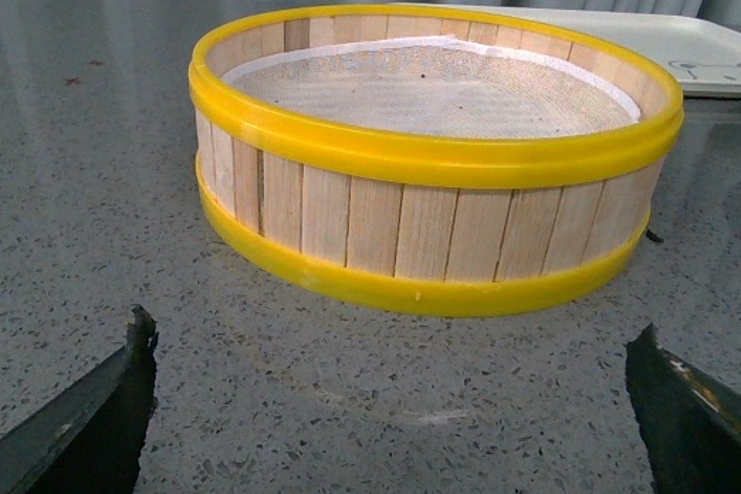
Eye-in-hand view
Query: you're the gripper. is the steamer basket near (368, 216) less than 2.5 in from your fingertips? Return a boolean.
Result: False
